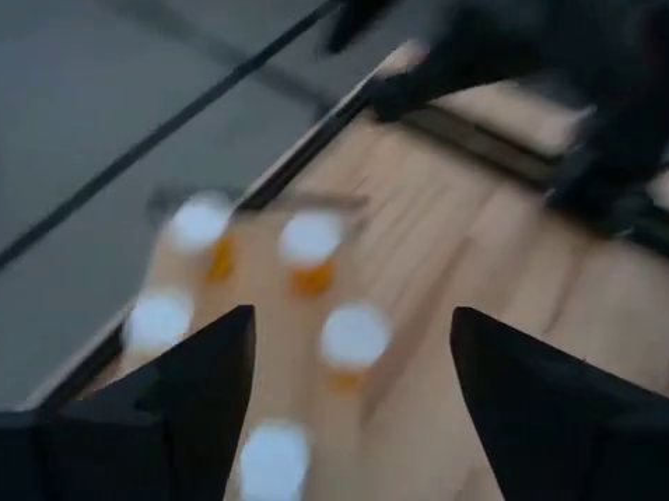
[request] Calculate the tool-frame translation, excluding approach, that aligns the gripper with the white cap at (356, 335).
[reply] 1.4 cm to the right; 10.4 cm down
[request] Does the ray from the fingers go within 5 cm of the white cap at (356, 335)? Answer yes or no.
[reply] no
